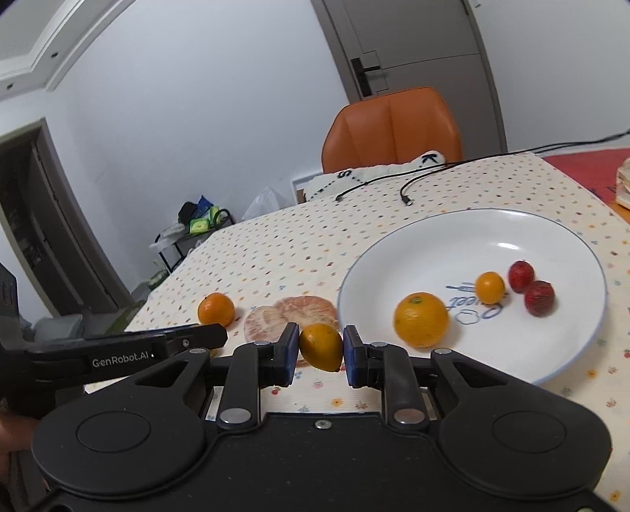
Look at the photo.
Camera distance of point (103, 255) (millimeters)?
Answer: 2246 mm
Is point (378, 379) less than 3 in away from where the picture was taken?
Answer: Nope
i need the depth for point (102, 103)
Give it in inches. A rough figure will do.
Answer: 68 in
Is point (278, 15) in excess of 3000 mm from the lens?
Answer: Nope
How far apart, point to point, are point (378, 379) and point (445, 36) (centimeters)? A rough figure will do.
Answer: 185 cm
